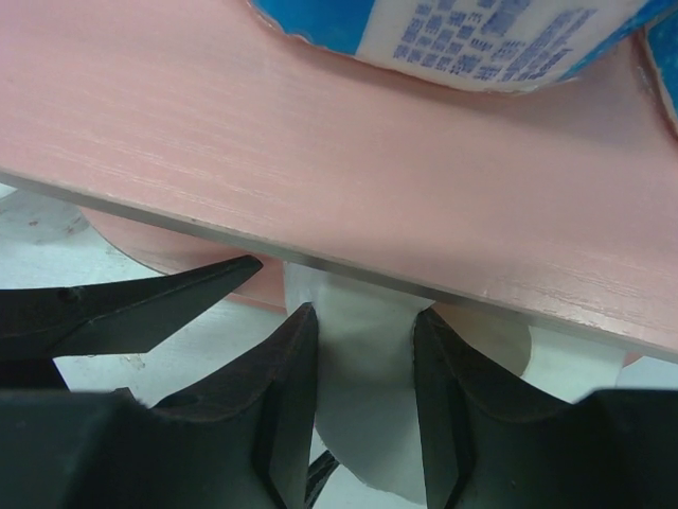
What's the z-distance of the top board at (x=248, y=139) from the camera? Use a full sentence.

The distance from the camera to the top board at (x=248, y=139) is 89 mm.

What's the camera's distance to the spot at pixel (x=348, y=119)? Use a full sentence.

The z-distance from the camera to the spot at pixel (x=348, y=119) is 92 mm.

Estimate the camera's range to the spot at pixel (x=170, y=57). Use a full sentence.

The distance between the lens and the spot at pixel (x=170, y=57) is 88 mm.

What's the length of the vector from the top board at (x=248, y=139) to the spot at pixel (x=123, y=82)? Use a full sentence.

The segment joining the top board at (x=248, y=139) and the spot at pixel (x=123, y=82) has a length of 24 mm.

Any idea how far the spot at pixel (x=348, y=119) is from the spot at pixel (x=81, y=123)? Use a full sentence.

The distance from the spot at pixel (x=348, y=119) to the spot at pixel (x=81, y=123) is 48 mm.

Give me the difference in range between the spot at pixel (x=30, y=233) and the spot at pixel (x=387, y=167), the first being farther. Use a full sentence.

Taking the spot at pixel (x=387, y=167) as the reference, the spot at pixel (x=30, y=233) is farther away by 292 mm.

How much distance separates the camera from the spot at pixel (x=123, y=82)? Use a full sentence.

The photo places the spot at pixel (x=123, y=82) at a depth of 87 mm.

